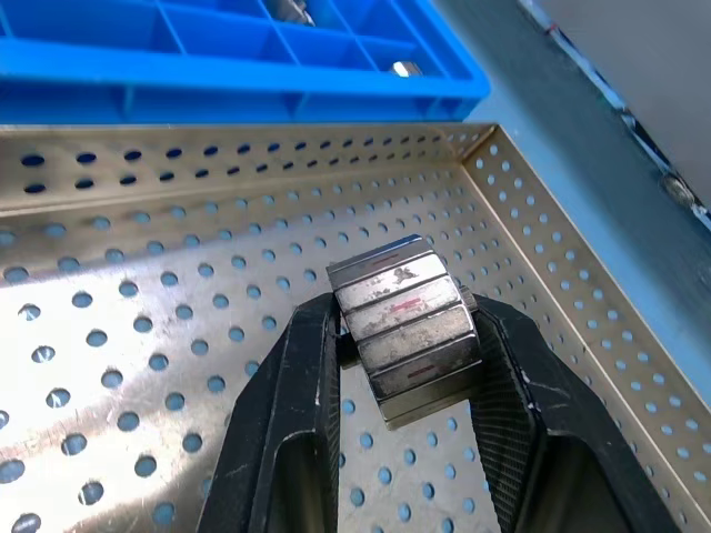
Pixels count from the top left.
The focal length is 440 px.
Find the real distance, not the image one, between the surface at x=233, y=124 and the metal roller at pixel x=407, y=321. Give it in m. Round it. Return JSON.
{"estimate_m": 0.12}
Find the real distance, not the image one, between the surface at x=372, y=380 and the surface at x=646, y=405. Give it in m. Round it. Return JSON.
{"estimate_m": 0.26}
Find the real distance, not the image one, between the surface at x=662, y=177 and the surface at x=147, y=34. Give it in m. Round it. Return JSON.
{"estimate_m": 0.55}
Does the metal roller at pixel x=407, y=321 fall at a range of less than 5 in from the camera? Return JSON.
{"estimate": true}
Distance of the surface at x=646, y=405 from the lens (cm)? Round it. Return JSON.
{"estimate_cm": 26}
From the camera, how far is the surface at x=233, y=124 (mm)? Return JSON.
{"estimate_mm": 166}
